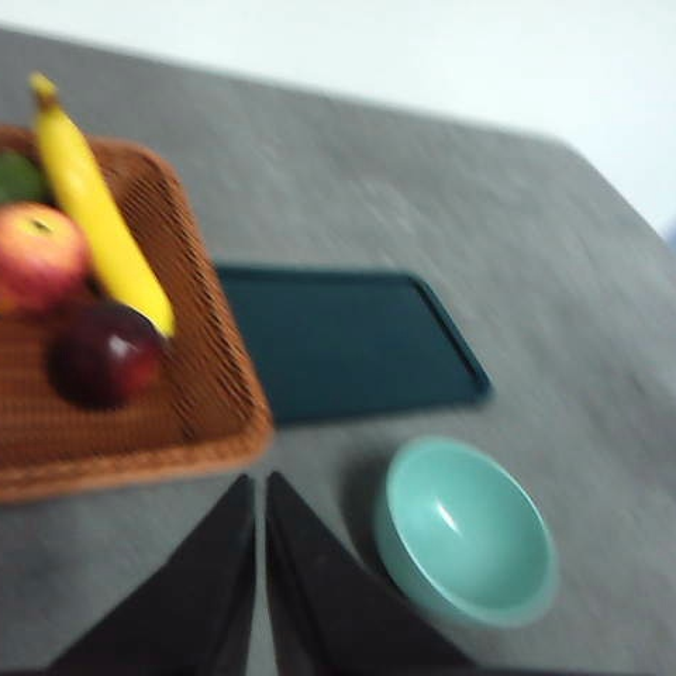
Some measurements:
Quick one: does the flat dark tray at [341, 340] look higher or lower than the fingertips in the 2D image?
higher

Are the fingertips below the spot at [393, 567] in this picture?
no

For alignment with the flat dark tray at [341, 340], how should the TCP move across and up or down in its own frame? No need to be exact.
7 centimeters to the right; 12 centimeters down

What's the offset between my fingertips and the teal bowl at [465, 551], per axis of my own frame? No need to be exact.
14 centimeters to the right; 23 centimeters down; 27 centimeters forward

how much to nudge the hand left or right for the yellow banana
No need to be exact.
12 centimeters to the left

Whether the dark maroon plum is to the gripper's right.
no

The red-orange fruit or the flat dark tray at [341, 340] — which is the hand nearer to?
the red-orange fruit

